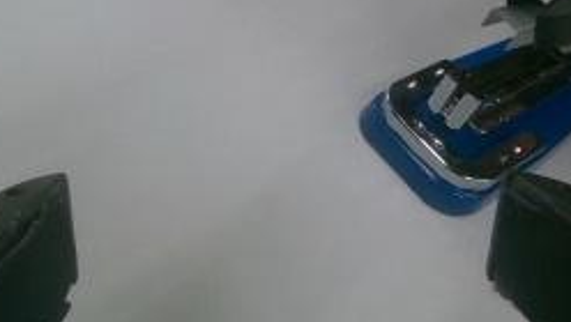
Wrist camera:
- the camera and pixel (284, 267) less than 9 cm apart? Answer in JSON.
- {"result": false}
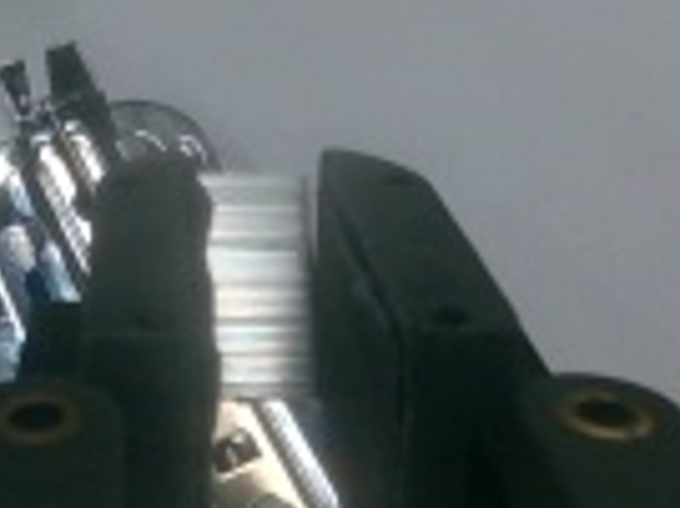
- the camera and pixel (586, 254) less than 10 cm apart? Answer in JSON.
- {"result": false}
